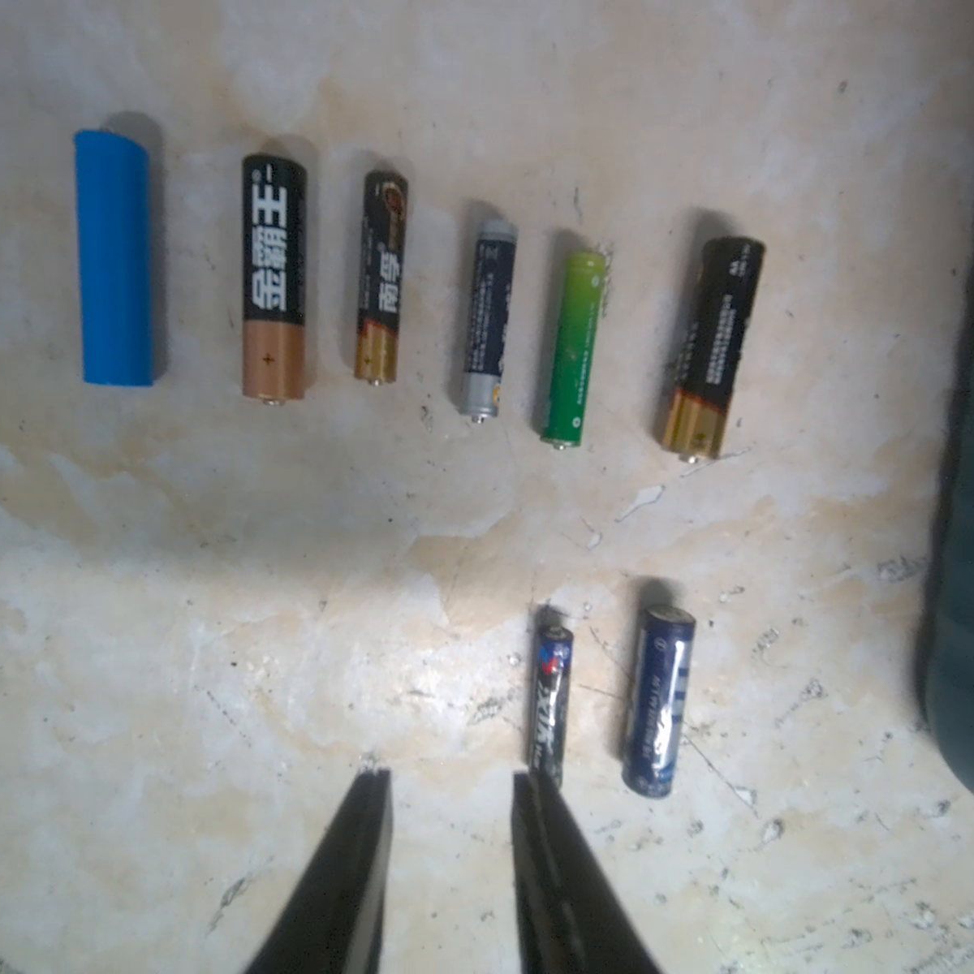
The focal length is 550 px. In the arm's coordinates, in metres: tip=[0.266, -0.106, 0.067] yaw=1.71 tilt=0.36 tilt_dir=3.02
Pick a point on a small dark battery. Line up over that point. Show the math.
Small dark battery: pixel (553, 667)
Spot straight below the gripper: (448, 657)
Gap right in the image ≈ 0.027 m
Gap up in the image ≈ -0.001 m
Image right, in the arm's axes = (cos(yaw), sin(yaw)) = (cos(1.71), sin(1.71)) = (-0.139, 0.990)
Image up, in the arm's axes = (-sin(yaw), cos(yaw)) = (-0.990, -0.139)
Move = gap right · image right + gap up · image up = 0.027 · (-0.139, 0.990) + (-0.001) · (-0.990, -0.139) = (-0.003, 0.027) m
Goal = tip + move = (0.266, -0.106) + (-0.003, 0.027) = (0.263, -0.079) m
Distance to move = √((-0.003)² + 0.027²) = 0.027 m
Lined up to begin with (within 0.02 m)? 0.027 ≥ 0.02, so no
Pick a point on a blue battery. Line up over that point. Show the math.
Blue battery: pixel (109, 157)
Spot straight below the gripper: (448, 657)
Gap right in the image ≈ -0.070 m
Gap up in the image ≈ 0.112 m
Image right, in the arm's axes = (cos(yaw), sin(yaw)) = (cos(1.71), sin(1.71)) = (-0.139, 0.990)
Image up, in the arm's axes = (-sin(yaw), cos(yaw)) = (-0.990, -0.139)
Move = gap right · image right + gap up · image up = -0.070 · (-0.139, 0.990) + 0.112 · (-0.990, -0.139) = (-0.101, -0.085) m
Goal = tip + move = (0.266, -0.106) + (-0.101, -0.085) = (0.165, -0.191) m
Distance to move = √((-0.101)² + (-0.085)²) = 0.132 m
Lined up to begin with (within 0.02 m)? 0.132 ≥ 0.02, so no
